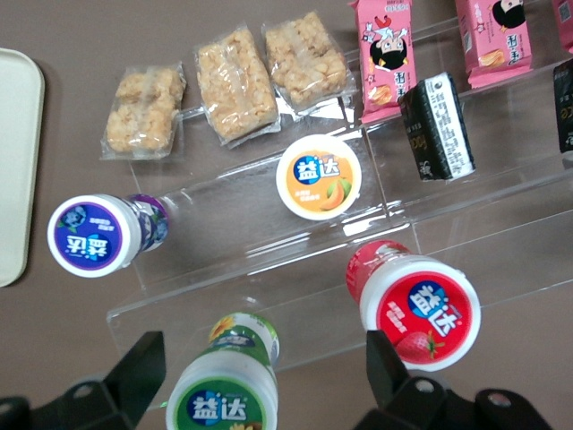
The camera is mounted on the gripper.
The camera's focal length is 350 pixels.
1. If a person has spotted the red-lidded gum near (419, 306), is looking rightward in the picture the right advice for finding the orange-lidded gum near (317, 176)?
No
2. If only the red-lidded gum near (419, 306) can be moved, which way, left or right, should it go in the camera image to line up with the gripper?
Left
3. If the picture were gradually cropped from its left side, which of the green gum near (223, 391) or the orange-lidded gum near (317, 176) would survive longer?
The orange-lidded gum
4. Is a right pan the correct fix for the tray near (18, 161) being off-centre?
No
